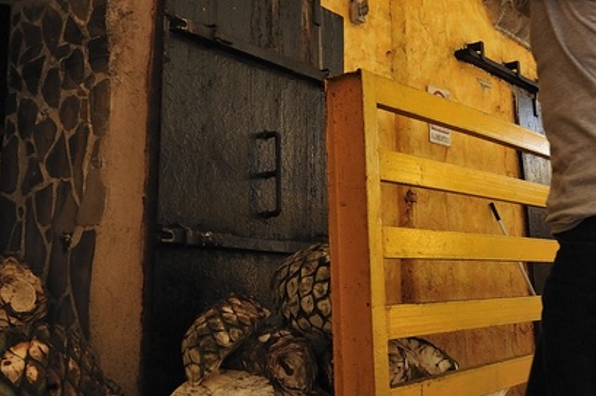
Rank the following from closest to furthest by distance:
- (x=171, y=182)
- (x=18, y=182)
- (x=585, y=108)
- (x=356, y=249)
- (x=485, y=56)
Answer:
1. (x=585, y=108)
2. (x=356, y=249)
3. (x=171, y=182)
4. (x=18, y=182)
5. (x=485, y=56)

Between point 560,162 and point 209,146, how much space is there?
1.75 meters

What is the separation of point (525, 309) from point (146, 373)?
4.55 ft

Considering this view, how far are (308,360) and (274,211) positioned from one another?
98 cm

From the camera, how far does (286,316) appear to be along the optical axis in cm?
247

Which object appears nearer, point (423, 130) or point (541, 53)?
point (541, 53)

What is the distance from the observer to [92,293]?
9.10 feet

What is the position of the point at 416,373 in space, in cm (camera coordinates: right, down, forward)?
(39, 57, 231)

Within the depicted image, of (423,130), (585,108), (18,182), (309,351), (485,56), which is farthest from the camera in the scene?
(485,56)

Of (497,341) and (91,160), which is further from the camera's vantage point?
(497,341)

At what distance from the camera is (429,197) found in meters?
4.10

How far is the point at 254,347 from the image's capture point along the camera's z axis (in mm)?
2297

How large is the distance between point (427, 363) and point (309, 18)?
1832mm

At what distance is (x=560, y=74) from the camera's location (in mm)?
1337

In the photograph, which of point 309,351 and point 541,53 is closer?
point 541,53

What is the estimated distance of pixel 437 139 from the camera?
3829 millimetres

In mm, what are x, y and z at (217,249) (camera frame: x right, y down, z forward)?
(-322, 199, 2817)

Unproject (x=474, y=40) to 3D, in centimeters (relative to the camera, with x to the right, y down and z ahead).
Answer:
(130, -117, 492)

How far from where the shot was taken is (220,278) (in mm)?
2819

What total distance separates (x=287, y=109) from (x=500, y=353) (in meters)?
2.46

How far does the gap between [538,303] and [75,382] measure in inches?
65.0

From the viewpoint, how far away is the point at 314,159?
3.37m

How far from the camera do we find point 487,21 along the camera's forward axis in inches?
200
